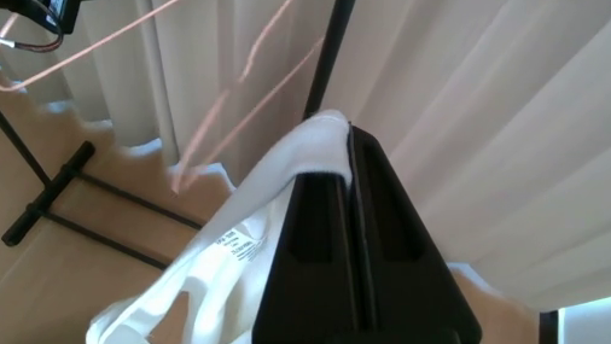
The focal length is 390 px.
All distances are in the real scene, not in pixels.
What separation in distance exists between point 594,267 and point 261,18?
1.02 meters

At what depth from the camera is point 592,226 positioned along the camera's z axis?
2.816 feet

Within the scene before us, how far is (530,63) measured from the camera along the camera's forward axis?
23.93 inches

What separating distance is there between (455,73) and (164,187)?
0.98 meters

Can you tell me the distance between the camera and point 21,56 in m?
1.16

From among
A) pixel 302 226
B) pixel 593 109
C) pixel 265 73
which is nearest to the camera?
pixel 302 226

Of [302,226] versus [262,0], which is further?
[262,0]

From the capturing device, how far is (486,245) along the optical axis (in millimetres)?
1114

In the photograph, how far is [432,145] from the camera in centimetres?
86.3

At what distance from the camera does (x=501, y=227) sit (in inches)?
39.66

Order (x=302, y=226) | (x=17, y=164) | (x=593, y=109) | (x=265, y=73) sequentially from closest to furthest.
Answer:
(x=302, y=226) < (x=593, y=109) < (x=265, y=73) < (x=17, y=164)

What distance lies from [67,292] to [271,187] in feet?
4.04

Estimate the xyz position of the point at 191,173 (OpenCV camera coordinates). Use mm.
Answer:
(-386, 3, 1336)

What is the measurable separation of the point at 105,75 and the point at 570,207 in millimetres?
1170

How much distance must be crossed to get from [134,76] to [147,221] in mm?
455

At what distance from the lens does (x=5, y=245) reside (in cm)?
113.3

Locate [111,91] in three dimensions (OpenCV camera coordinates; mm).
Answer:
(-544, -228, 1095)

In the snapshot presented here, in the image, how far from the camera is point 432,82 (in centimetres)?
72.4

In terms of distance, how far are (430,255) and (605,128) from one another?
2.448 ft

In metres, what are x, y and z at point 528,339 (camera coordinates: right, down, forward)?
(0.707, 0.532, 1.237)

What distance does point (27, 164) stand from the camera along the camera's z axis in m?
1.25

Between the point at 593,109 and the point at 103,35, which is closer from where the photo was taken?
the point at 593,109

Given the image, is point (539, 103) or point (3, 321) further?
point (3, 321)
